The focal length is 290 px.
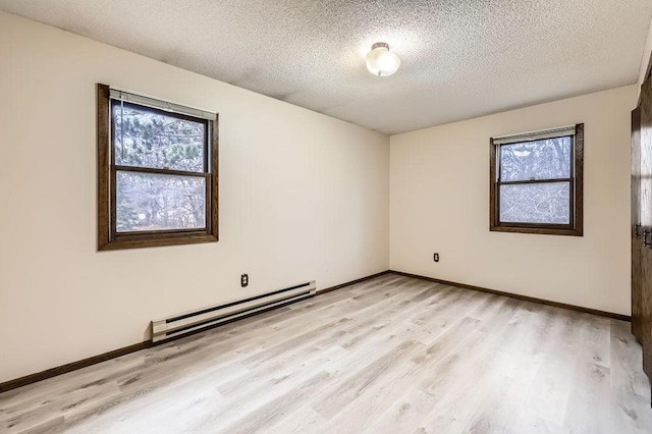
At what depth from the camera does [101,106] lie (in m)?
2.24

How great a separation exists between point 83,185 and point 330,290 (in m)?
2.95

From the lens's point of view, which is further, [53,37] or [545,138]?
[545,138]

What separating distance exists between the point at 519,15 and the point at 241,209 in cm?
277

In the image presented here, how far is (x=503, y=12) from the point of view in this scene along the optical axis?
6.18 ft

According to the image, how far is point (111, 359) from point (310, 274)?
216 cm

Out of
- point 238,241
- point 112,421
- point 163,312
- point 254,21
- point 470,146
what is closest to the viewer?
point 112,421

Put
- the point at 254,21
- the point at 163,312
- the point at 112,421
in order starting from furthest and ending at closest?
the point at 163,312
the point at 254,21
the point at 112,421

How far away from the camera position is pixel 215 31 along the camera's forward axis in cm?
211

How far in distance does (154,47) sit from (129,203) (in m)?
1.27

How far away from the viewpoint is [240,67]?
105 inches

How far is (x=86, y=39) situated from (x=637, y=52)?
4.28 meters

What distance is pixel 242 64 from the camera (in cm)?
260

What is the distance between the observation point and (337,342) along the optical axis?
256cm

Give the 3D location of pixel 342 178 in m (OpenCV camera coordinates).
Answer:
(0.24, -0.55, 4.24)

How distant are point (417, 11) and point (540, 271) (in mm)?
3281

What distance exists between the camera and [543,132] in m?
3.46

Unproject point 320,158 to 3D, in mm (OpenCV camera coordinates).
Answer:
(-75, -787, 3932)

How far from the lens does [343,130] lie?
4.27 metres

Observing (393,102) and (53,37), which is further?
(393,102)

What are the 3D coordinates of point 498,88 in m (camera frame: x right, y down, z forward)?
(1.81, -1.35, 3.06)

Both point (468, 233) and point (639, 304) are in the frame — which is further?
point (468, 233)

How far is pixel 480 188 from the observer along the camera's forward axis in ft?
13.2
